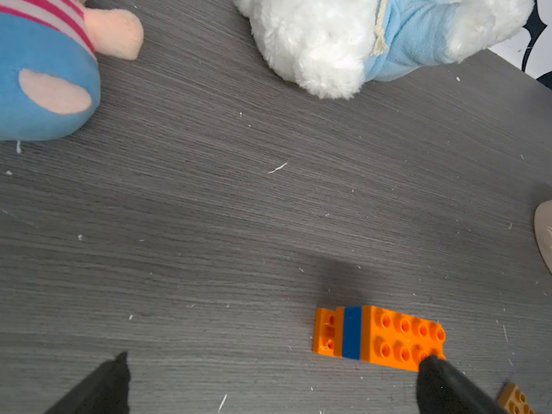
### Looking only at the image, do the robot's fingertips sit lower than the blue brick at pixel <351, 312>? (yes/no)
yes

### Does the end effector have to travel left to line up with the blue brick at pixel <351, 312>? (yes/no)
no

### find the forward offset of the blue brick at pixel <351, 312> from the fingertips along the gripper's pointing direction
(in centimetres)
9.6 centimetres

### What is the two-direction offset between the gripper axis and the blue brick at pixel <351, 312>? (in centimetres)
right 5.9 centimetres, then down 7.0 centimetres

